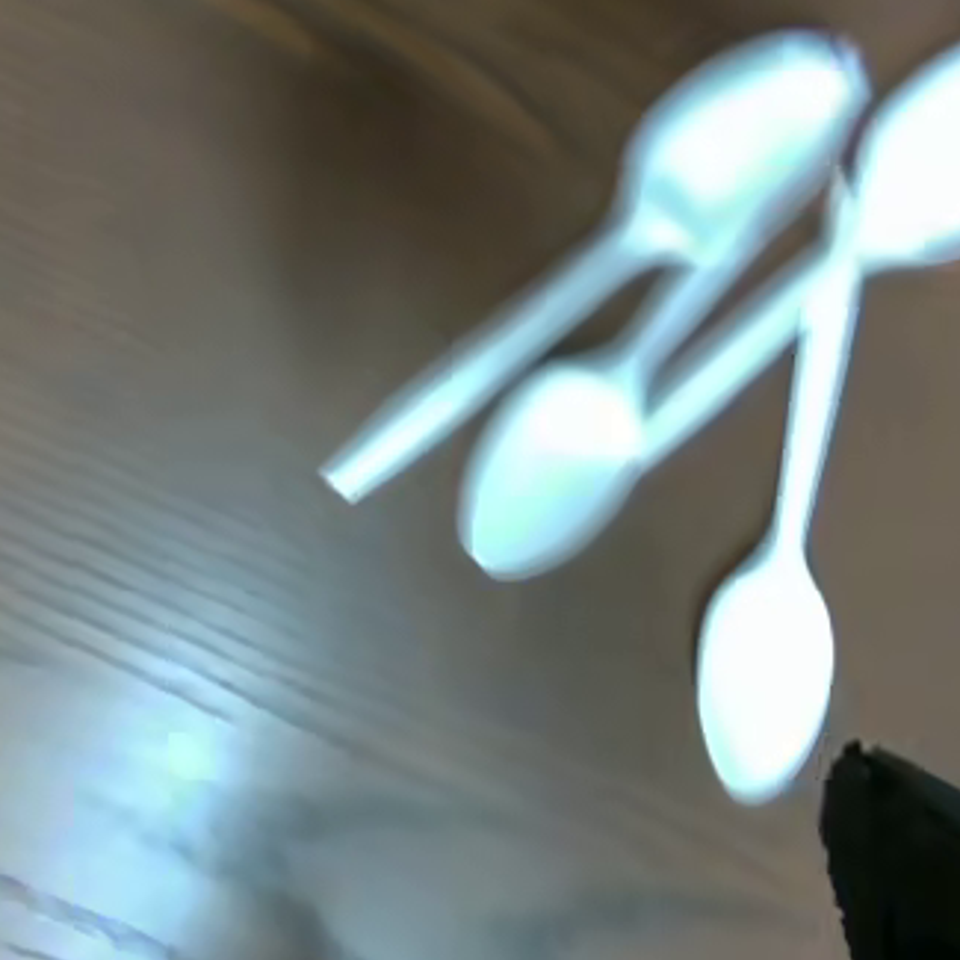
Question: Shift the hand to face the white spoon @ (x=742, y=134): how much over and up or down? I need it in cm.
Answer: 10.2 to the right; 3.9 up

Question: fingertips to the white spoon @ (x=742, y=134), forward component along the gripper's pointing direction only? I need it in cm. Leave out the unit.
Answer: 19.7

